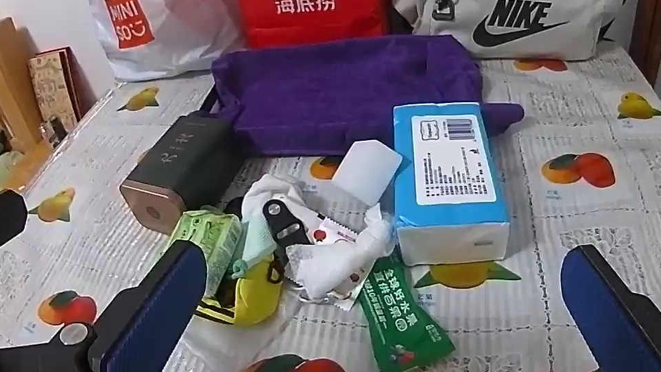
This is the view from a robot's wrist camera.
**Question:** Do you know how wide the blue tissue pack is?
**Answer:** ~88 mm.

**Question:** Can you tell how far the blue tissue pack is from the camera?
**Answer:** ~328 mm.

